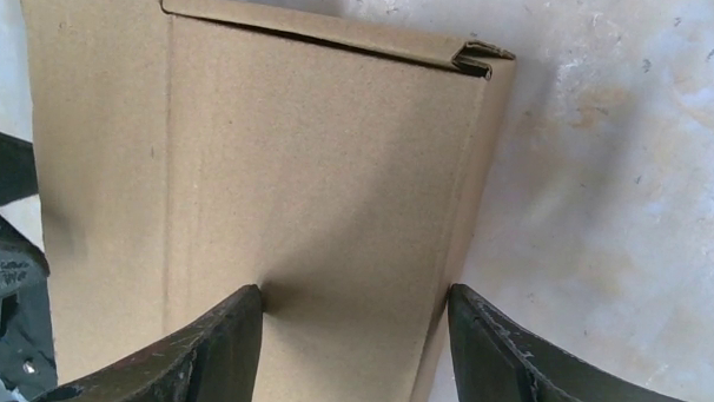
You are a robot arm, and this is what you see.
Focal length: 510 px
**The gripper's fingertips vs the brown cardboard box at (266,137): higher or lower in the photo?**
Lower

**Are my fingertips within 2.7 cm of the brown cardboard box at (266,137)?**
No

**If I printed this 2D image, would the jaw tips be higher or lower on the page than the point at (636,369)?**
Higher

